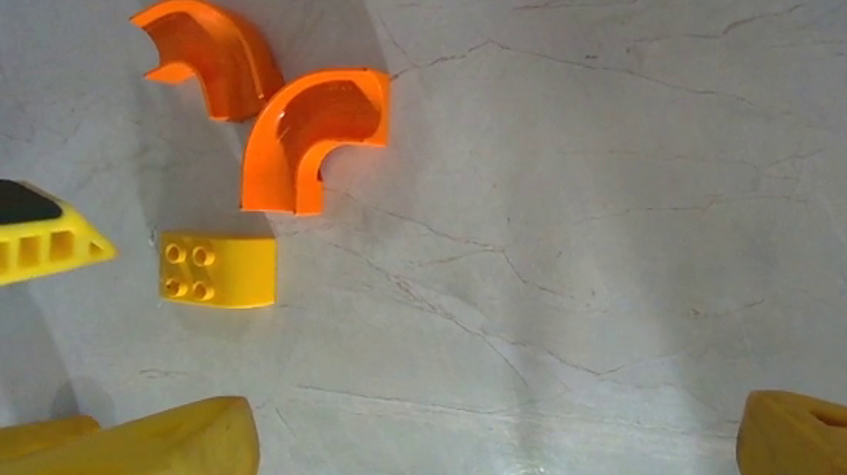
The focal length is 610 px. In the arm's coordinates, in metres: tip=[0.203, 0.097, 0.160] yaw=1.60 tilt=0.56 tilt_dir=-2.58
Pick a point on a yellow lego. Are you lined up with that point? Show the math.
Yellow lego: at (207, 270)
Going straight down, the gripper lands at: (612, 294)
Gap right in the image: about -0.182 m
Gap up in the image: about 0.007 m
Image right, in the arm's axes = (cos(yaw), sin(yaw)) = (cos(1.60), sin(1.60)) = (-0.029, 1.000)
Image up, in the arm's axes = (-sin(yaw), cos(yaw)) = (-1.000, -0.029)
Move = gap right * image right + gap up * image up = -0.182 * (-0.029, 1.000) + 0.007 * (-1.000, -0.029) = (-0.002, -0.182) m
Goal = tip + move = (0.203, 0.097) + (-0.002, -0.182) = (0.201, -0.085) m
Length of the move = sqrt((-0.002)^2 + (-0.182)^2) = 0.182 m
Lined up (within 0.02 m)? 0.182 >= 0.02, so no
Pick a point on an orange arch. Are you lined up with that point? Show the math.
Orange arch: at (334, 108)
Going straight down, the gripper lands at: (612, 294)
Gap right in the image: about -0.118 m
Gap up in the image: about 0.079 m
Image right, in the arm's axes = (cos(yaw), sin(yaw)) = (cos(1.60), sin(1.60)) = (-0.029, 1.000)
Image up, in the arm's axes = (-sin(yaw), cos(yaw)) = (-1.000, -0.029)
Move = gap right * image right + gap up * image up = -0.118 * (-0.029, 1.000) + 0.079 * (-1.000, -0.029) = (-0.076, -0.120) m
Goal = tip + move = (0.203, 0.097) + (-0.076, -0.120) = (0.127, -0.023) m
Length of the move = sqrt((-0.076)^2 + (-0.120)^2) = 0.142 m
Lined up (within 0.02 m)? 0.142 >= 0.02, so no
